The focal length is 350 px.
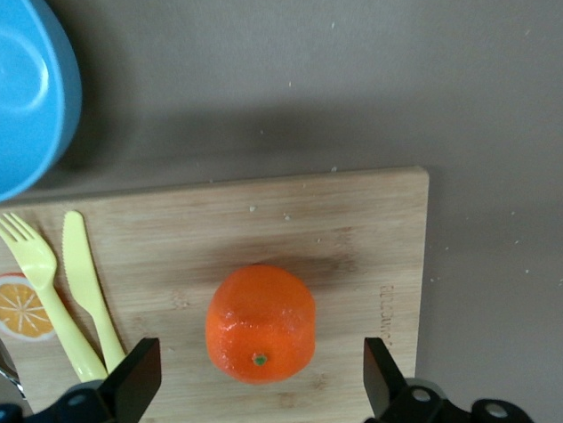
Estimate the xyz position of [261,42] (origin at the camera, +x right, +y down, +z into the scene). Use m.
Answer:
(-0.012, -0.100, 0.204)

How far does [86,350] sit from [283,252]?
0.562ft

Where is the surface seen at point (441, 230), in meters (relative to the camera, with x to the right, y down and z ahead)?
(0.117, 0.014, 0.249)

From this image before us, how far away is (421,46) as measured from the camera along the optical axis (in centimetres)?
20.6

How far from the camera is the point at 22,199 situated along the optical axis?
0.777 feet

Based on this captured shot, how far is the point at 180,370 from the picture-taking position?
27.8 cm

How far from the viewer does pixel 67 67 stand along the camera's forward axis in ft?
0.546

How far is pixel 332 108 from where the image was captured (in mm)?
218

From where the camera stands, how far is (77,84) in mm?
180

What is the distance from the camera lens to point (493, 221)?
24.7 cm

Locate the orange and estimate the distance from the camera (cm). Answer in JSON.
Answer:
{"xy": [261, 321], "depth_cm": 19.5}

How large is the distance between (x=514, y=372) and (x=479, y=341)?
5.3 cm

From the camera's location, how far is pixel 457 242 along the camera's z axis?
25.3 centimetres

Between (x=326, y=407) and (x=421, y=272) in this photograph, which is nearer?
(x=421, y=272)

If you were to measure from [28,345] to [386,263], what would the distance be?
0.282 metres

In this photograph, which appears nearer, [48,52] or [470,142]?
[48,52]

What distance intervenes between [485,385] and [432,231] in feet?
0.554

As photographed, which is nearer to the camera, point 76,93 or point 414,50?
point 76,93
